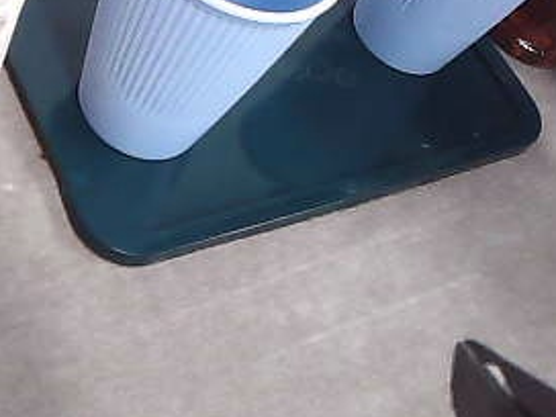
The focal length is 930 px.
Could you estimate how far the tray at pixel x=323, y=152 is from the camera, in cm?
43.2

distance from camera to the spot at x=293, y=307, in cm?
38.7

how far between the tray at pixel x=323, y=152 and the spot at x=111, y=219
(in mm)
116

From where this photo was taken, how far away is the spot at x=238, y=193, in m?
0.399

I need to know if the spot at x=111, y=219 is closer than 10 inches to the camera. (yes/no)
No.

